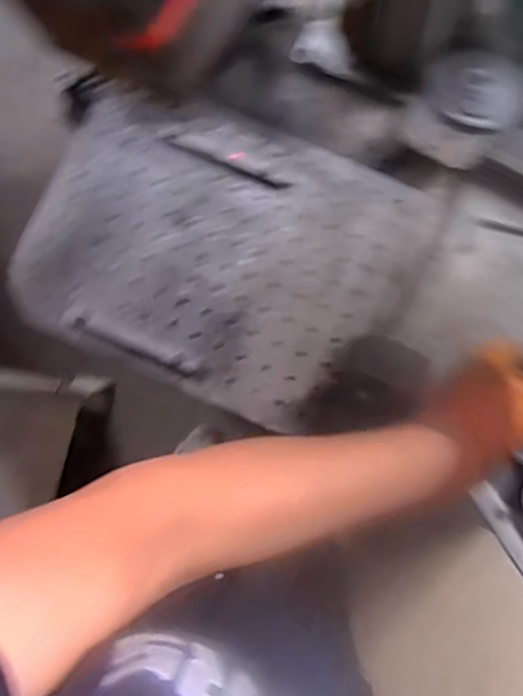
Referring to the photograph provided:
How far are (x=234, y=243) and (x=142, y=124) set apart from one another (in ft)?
0.488

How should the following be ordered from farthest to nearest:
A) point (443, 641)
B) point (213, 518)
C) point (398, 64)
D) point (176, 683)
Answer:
point (443, 641)
point (398, 64)
point (213, 518)
point (176, 683)

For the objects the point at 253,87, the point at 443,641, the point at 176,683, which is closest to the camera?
the point at 176,683

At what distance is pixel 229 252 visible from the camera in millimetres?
557

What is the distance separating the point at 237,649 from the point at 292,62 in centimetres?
63.0

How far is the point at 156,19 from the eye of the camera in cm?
27.0

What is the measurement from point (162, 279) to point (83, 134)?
6.57 inches

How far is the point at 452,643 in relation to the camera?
1207 millimetres

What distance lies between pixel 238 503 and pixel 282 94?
0.416 meters

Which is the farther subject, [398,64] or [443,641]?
[443,641]

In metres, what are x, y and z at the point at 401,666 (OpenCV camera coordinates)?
(0.300, 0.666, 1.221)

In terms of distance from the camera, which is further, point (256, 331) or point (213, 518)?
point (256, 331)

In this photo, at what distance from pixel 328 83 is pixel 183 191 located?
18.3 centimetres

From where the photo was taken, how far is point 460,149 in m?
0.511

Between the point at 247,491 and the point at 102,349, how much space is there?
27.7 cm

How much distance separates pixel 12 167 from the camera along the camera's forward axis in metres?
1.430

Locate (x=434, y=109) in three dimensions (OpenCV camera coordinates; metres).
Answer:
(0.168, -0.232, 0.528)

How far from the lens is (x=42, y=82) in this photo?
1.395 metres

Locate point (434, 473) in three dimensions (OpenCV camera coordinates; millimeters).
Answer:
(114, 82, 371)

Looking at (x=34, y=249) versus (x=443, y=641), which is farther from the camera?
(x=443, y=641)

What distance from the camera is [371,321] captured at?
1.748 ft

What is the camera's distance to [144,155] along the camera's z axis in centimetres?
56.8

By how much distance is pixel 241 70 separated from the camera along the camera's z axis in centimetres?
57.5
